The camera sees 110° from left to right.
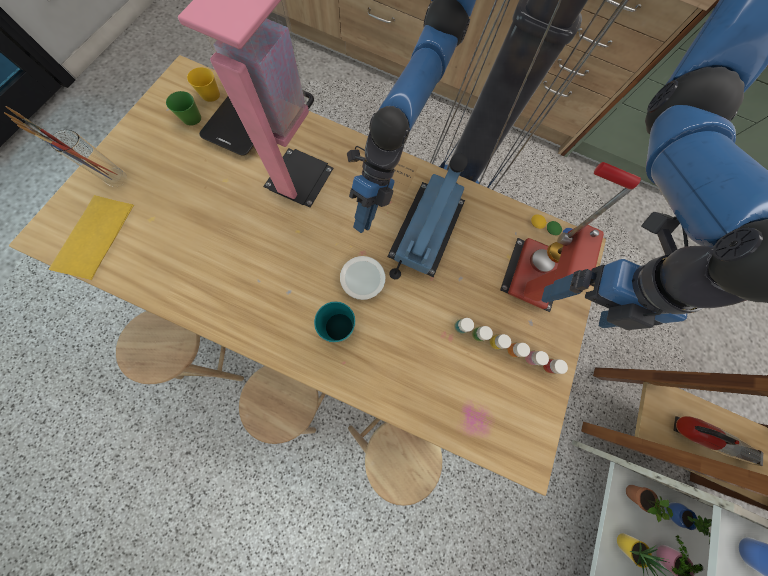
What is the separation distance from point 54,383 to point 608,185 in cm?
353.8

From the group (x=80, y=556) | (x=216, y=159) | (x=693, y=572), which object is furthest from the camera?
(x=80, y=556)

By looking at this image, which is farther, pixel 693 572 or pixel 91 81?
pixel 91 81

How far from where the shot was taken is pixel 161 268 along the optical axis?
76.6 centimetres

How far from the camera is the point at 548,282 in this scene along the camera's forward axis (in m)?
0.69

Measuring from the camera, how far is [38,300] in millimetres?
1463

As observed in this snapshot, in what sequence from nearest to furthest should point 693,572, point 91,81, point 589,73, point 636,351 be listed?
point 693,572
point 589,73
point 636,351
point 91,81

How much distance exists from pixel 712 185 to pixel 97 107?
2.88 meters

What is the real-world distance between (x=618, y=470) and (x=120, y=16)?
4.03 m

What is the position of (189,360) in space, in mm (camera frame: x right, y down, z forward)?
(-743, 277, 1038)

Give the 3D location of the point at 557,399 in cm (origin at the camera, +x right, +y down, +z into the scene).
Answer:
(48.7, 31.3, 76.2)

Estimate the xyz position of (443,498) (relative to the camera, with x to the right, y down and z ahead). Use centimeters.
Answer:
(30.3, 107.3, 138.4)

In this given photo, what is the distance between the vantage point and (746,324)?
69.21 inches

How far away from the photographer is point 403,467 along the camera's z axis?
100.6cm

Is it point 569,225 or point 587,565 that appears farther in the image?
point 587,565

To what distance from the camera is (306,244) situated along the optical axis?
816 millimetres

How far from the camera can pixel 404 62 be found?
6.051ft

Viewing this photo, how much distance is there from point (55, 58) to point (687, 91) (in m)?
3.04

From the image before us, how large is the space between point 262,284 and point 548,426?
0.89m

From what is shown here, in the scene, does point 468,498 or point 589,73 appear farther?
point 589,73

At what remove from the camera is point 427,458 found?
101.9 centimetres

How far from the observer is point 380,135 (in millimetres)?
512

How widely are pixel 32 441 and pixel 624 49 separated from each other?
3.47 meters
